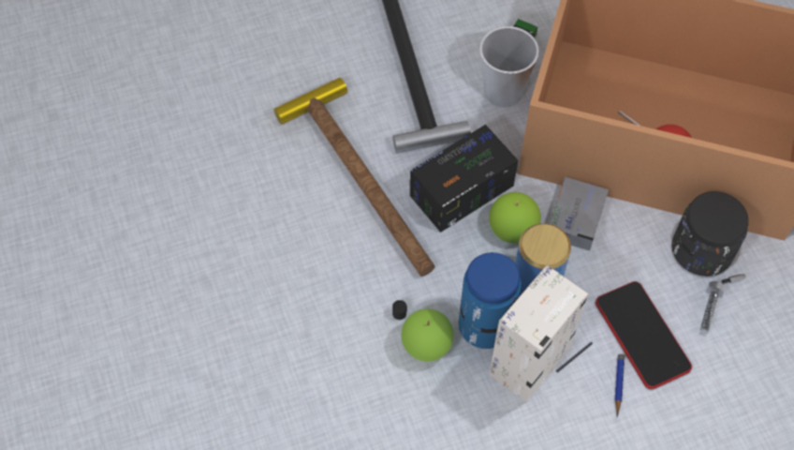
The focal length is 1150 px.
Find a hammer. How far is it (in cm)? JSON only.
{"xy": [418, 92], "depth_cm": 169.0}
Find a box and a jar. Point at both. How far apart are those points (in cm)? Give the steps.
Box: pixel (579, 211), depth ~ 158.5 cm
Jar: pixel (487, 297), depth ~ 139.0 cm
Difference across the image ~ 17.7 cm
Depth difference = 158.5 - 139.0 = 19.5 cm
Distance = sqrt(difference across the image**2 + depth difference**2) = sqrt(17.7**2 + 19.5**2) = 26.3 cm
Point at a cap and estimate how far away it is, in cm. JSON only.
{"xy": [399, 309], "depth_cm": 152.1}
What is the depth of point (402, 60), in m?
1.726
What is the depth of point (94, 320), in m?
1.536
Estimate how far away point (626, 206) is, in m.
1.625
